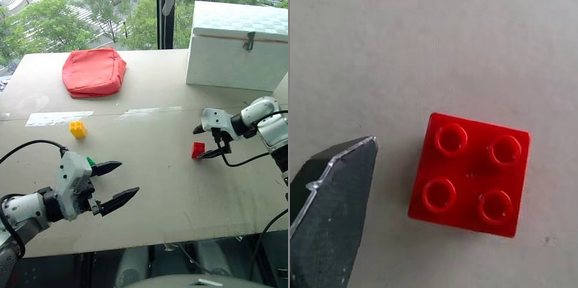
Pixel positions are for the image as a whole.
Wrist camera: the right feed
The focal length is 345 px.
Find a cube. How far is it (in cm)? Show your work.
Pixel: (474, 173)
Edges: (460, 228), (482, 123)
Size in the image = √((482 − 460)² + (228 − 123)²) = 107 px
Physical size ≈ 3.1 cm
Distance = focal length × physical size / size in the image = 345 × 3.1 / 107 = 10.0 cm
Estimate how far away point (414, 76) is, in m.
0.142
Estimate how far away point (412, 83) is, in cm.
14.0
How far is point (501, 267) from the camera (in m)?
0.121
